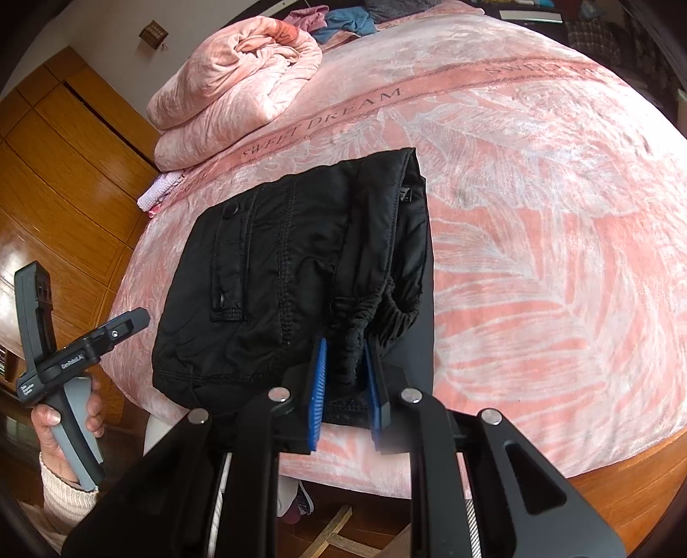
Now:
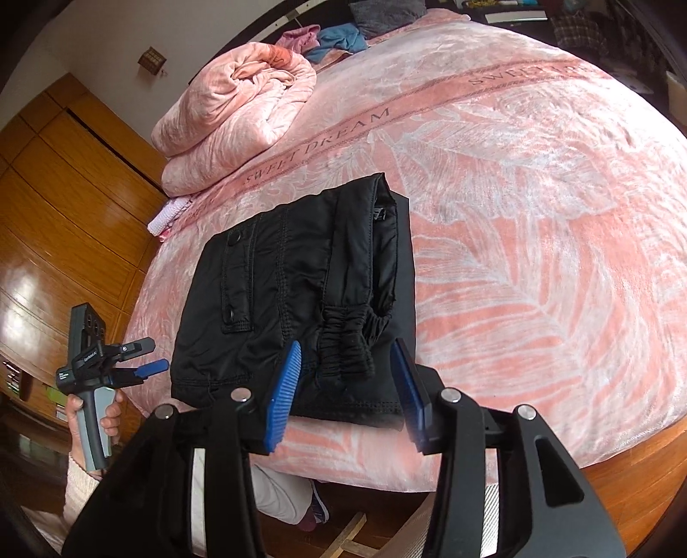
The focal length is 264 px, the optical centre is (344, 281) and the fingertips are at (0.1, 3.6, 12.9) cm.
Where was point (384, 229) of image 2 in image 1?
[412, 212]
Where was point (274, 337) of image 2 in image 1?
[271, 331]
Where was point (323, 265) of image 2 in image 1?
[336, 246]
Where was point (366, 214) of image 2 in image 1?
[392, 185]
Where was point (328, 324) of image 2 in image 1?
[336, 318]
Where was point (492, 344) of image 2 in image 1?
[517, 344]
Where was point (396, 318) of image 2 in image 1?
[420, 308]
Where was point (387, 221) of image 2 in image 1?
[414, 204]
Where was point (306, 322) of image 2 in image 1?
[311, 316]
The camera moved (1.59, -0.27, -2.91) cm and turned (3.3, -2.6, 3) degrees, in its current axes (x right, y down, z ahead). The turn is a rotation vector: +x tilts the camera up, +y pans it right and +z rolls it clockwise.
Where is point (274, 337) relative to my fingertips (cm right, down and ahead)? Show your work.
Same point in image 1: (271, 331)
Lens distortion: too large to triangulate
Depth by eye ≈ 19.2 cm
Right of the camera ≈ -5.3 cm
Down from the camera ≈ 4.2 cm
From the fingertips = (right, down, depth) − fingertips = (-5.3, 4.2, 19.2) − (0.1, 3.6, 12.9) = (-5.4, 0.6, 6.3) cm
Would the fingertips close on that exact spot? no
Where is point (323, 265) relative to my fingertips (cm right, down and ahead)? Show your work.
Same point in image 1: (336, 246)
Lens distortion: small
Without the rotation = (336, 246) rotated by (-3.3, 2.6, -3) degrees = (347, 262)
Parallax in x = 347 − 323 = 24 px
Pixels from centre = 347 − 344 = 3 px
Depth = (focal length × move right − pixels from centre × move ahead) / parallax = (264 × 1.59 − 3 × (-2.91)) / 24 = (419.76 − (-8.73)) / 24 = 428.49 / 24 = 17.9 cm
Right of the camera = (x − centre x) × depth / focal length = (323 − 344) × 17.9 / 264 = -1.4 cm
Down from the camera = (y − centre y) × depth / focal length = (265 − 281) × 17.9 / 264 = -1.1 cm
From the fingertips = (right, down, depth) − fingertips = (-1.4, -1.1, 17.9) − (0.1, 3.6, 12.9) = (-1.5, -4.7, 5.0) cm
Would the fingertips close on that exact spot? no
